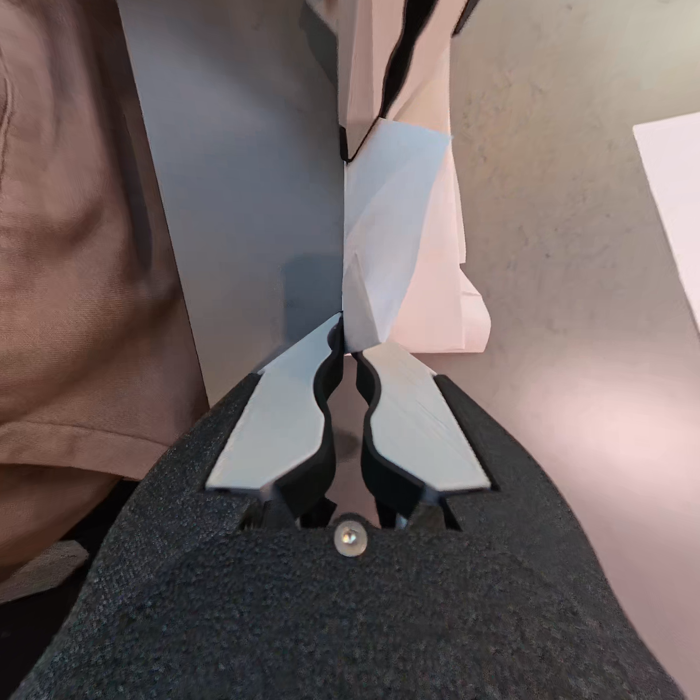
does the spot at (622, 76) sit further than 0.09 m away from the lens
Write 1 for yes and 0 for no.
1
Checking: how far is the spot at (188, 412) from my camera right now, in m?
The depth is 0.183 m.
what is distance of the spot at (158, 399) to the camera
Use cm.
It's about 17.6 cm away.
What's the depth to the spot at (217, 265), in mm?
Somewhere near 149 mm.
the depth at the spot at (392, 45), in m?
About 0.120 m.
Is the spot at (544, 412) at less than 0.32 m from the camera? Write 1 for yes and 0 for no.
1
